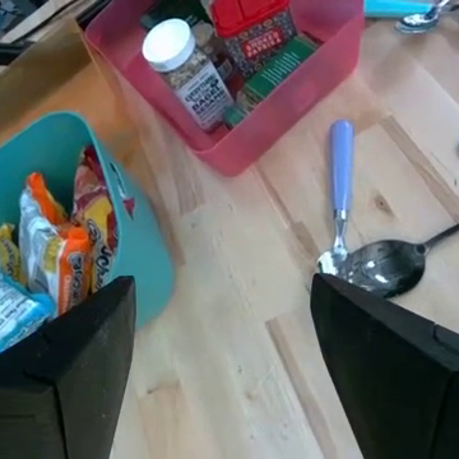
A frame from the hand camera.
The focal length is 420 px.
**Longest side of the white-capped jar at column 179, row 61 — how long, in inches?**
4.0 in

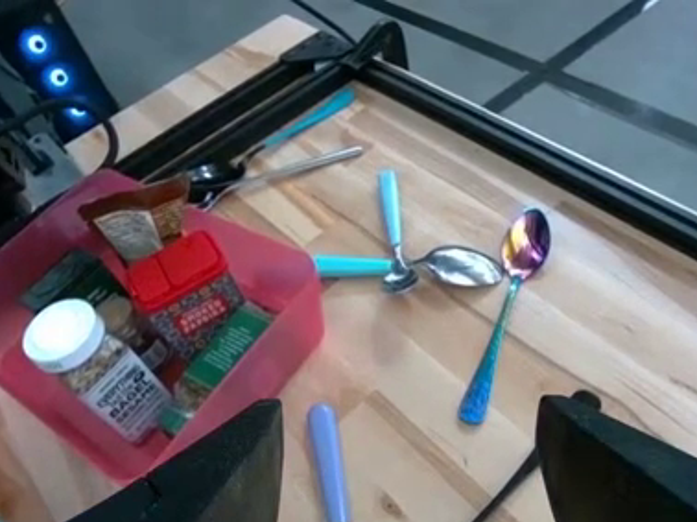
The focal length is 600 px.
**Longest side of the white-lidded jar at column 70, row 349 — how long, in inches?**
4.1 in

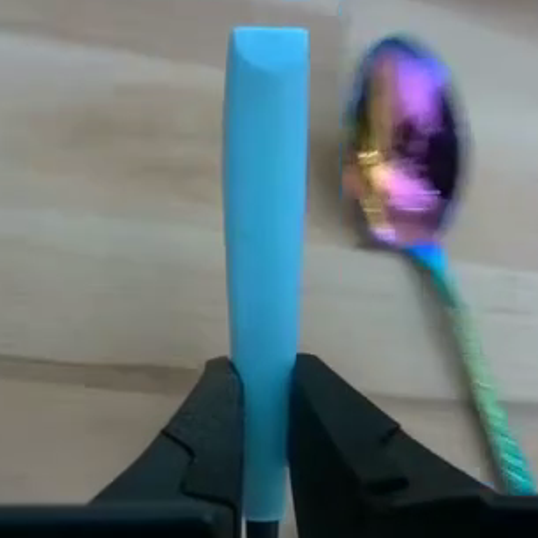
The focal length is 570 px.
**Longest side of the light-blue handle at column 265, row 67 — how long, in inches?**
3.0 in

